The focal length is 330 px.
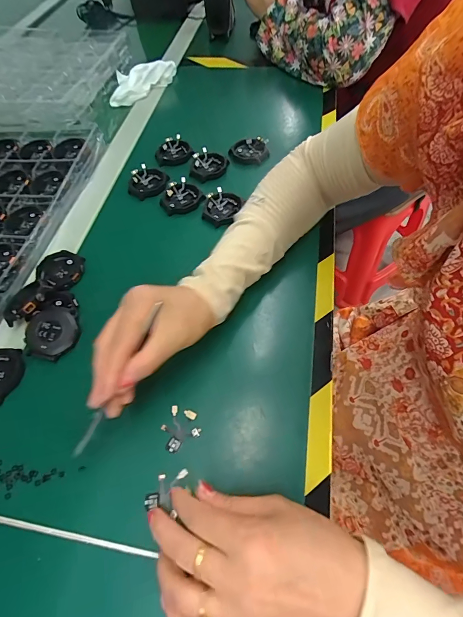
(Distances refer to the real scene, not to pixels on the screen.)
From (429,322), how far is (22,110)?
621mm

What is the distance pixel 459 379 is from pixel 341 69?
0.53 meters

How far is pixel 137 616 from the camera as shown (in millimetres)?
430

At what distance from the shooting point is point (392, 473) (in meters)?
0.35

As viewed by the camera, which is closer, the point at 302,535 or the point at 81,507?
the point at 302,535

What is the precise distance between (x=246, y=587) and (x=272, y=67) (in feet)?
2.47

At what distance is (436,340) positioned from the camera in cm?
24.2

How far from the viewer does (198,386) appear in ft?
0.98

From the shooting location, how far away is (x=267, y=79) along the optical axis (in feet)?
2.11

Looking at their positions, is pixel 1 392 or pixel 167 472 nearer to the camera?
pixel 167 472

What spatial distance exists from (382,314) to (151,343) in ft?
1.03

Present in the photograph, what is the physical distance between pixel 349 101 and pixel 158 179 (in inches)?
15.70

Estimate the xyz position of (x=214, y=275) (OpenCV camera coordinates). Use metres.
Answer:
(-0.015, -0.030, 0.295)

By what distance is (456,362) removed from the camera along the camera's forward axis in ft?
0.76

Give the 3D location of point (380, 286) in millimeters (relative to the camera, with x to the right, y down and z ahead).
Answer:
(505, -74, 1125)

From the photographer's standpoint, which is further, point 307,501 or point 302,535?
point 307,501

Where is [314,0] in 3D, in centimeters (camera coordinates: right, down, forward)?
(18.4, -68.1, 73.5)

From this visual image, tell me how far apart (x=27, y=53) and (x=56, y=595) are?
0.87 meters

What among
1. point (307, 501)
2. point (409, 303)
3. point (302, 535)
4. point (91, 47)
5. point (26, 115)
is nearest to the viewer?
point (302, 535)

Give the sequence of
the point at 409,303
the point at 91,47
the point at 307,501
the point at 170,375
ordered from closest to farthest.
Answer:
the point at 307,501 < the point at 170,375 < the point at 409,303 < the point at 91,47

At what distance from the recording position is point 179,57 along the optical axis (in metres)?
0.65

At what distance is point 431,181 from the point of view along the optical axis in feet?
0.80

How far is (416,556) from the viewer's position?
35.5 cm
